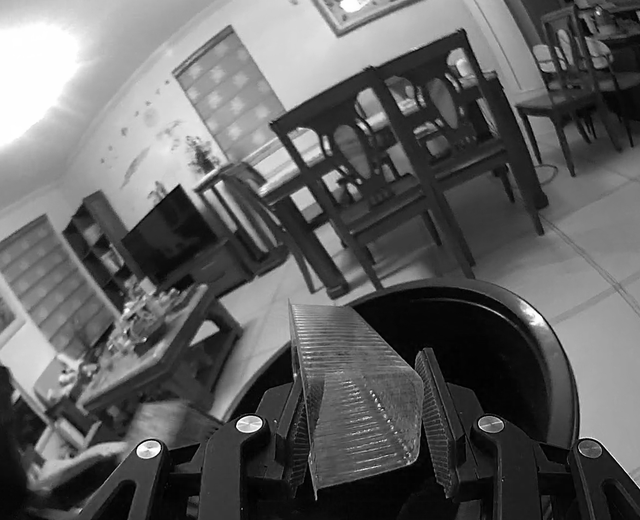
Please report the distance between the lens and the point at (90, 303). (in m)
Approximately 3.75 m.
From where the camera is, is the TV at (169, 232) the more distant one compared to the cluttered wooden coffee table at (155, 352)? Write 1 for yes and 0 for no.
1
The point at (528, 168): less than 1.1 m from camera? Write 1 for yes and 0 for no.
0
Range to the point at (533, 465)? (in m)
Approximately 0.05 m.
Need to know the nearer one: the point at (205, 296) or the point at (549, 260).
The point at (549, 260).
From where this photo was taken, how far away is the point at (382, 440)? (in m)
Approximately 0.10 m.
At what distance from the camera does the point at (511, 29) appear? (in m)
Approximately 2.03 m.
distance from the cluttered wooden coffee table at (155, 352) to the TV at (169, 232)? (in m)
Approximately 2.05 m.
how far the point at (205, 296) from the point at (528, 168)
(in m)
Approximately 2.09 m.
